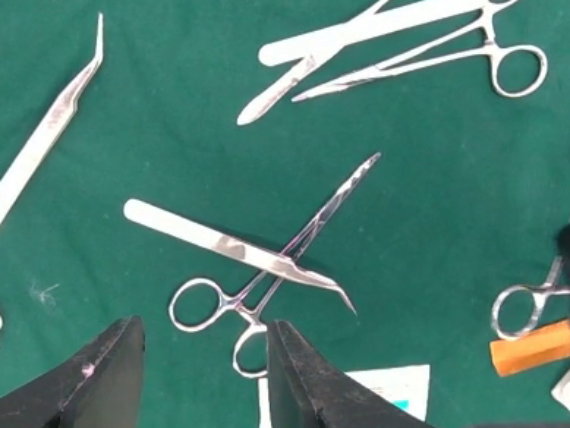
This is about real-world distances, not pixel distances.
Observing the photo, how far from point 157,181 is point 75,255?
0.051 meters

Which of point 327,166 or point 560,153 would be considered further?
point 560,153

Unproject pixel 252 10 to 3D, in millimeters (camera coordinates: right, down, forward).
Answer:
(-14, -87, 255)

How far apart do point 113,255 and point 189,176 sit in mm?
51

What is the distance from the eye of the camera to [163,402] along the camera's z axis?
27.7cm

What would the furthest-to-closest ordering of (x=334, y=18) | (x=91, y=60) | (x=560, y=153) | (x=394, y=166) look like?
1. (x=560, y=153)
2. (x=394, y=166)
3. (x=334, y=18)
4. (x=91, y=60)

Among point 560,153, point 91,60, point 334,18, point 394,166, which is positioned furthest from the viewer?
point 560,153

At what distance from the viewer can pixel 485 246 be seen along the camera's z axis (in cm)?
30.5

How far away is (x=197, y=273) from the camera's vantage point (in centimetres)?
27.0

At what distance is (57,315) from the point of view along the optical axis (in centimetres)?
25.6

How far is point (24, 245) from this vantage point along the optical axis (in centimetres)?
24.7

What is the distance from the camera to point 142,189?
257 mm

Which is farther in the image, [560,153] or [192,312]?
[560,153]

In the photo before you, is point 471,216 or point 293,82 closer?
point 293,82

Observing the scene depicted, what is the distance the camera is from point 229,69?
257 millimetres

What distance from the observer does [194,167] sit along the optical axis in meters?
0.261

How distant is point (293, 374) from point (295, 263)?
0.586 feet

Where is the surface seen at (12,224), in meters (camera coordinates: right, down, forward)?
(-0.121, 0.004, 0.245)

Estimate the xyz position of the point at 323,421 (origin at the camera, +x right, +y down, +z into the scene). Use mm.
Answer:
(5, 29, 80)

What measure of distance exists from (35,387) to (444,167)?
23.9 cm

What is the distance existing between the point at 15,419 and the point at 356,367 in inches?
9.48

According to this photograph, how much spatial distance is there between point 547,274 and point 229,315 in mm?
172

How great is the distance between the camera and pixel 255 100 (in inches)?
10.34
